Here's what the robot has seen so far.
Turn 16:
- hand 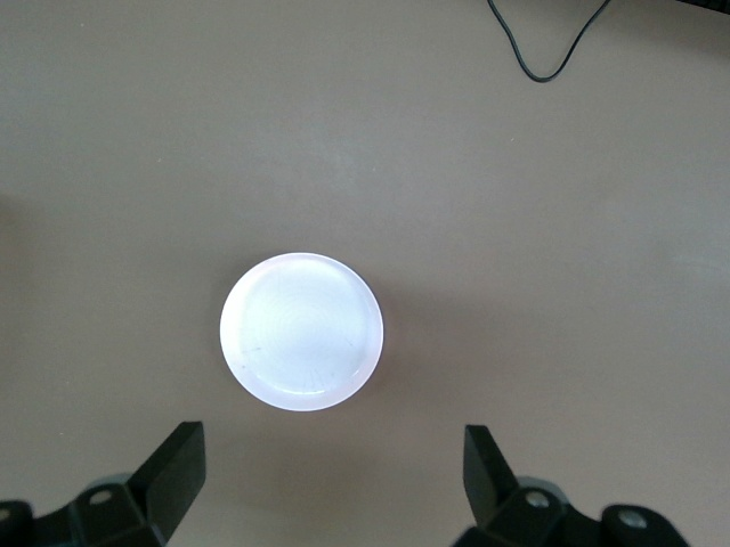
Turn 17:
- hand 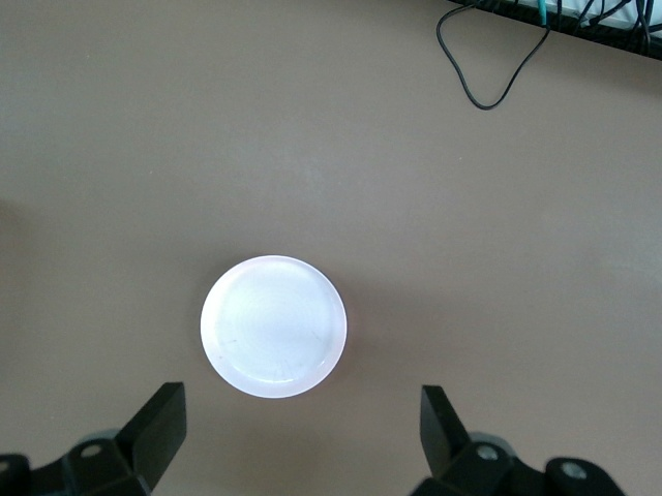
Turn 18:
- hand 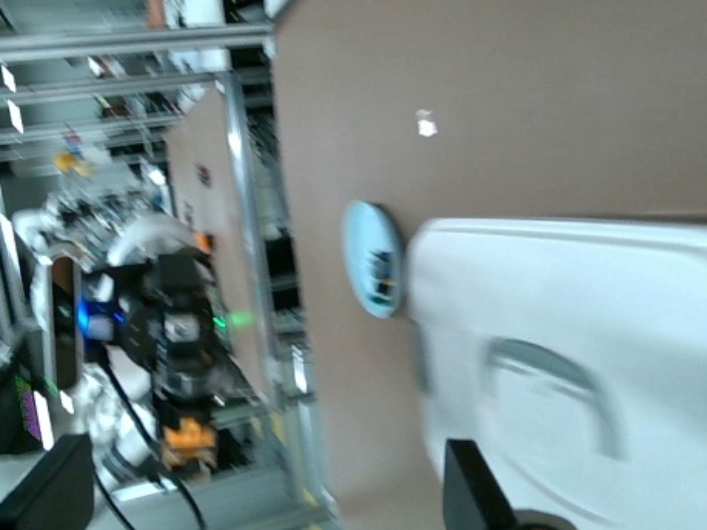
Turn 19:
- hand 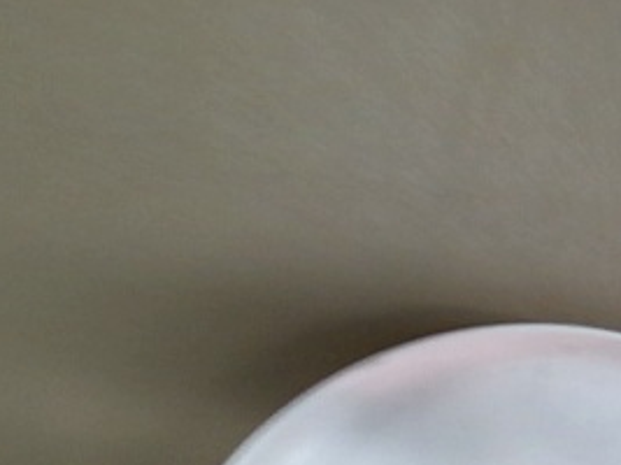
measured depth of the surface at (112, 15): 237 mm
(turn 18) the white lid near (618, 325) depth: 291 mm
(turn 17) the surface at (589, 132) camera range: 521 mm
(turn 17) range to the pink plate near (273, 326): 520 mm
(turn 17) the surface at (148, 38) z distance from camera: 497 mm
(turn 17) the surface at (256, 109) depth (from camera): 507 mm
